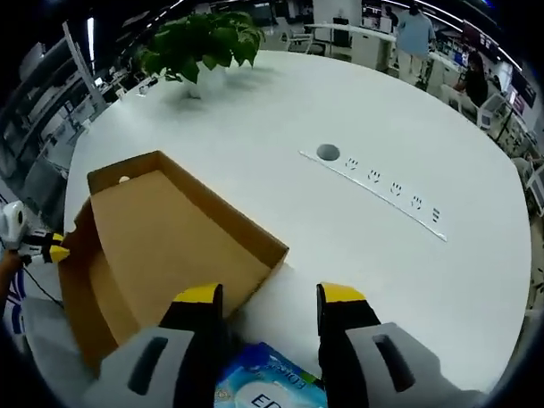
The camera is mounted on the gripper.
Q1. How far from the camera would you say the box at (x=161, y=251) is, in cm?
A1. 18.3 centimeters

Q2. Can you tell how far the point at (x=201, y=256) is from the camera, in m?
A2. 0.196 meters

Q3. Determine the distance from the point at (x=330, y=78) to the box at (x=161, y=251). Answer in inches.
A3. 24.3 inches

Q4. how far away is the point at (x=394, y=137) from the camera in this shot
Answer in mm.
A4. 308 millimeters

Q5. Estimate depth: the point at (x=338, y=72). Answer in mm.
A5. 498 millimeters

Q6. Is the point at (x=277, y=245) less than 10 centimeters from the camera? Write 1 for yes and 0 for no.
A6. 0

